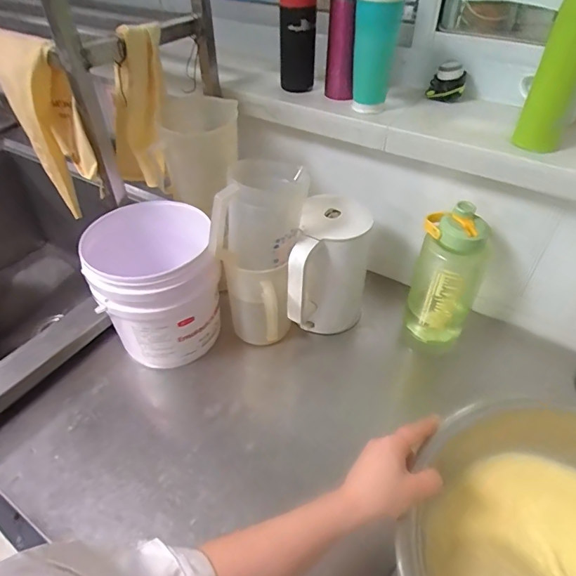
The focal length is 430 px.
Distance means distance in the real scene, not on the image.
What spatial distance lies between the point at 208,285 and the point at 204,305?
1.66 inches

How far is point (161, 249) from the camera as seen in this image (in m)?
0.733

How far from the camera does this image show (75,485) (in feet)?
2.103

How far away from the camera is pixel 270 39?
0.940 m

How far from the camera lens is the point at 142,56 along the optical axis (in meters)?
0.705

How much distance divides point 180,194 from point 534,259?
65.4 cm

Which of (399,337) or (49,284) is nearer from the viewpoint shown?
(399,337)

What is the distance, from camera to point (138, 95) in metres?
0.737

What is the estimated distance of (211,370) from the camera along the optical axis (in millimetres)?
792

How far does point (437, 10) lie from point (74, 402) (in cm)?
96.0

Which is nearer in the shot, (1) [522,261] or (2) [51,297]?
(1) [522,261]

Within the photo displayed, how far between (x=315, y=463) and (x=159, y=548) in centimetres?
35.1

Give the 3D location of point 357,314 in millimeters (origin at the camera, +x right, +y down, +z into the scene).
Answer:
(142, 54, 879)

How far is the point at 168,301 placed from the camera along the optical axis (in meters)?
0.673

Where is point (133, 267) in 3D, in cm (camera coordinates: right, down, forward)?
(-26.2, -3.5, 72.8)

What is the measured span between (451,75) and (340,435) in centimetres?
66.4

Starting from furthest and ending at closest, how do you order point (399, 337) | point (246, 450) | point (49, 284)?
1. point (49, 284)
2. point (399, 337)
3. point (246, 450)

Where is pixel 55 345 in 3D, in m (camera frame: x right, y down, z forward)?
(-0.410, 0.102, 0.755)

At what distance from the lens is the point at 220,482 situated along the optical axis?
646 mm

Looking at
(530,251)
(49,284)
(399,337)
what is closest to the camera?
(530,251)

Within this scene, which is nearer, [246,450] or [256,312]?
[246,450]

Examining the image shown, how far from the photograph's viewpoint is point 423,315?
2.575 ft

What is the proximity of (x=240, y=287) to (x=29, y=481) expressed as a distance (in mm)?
431
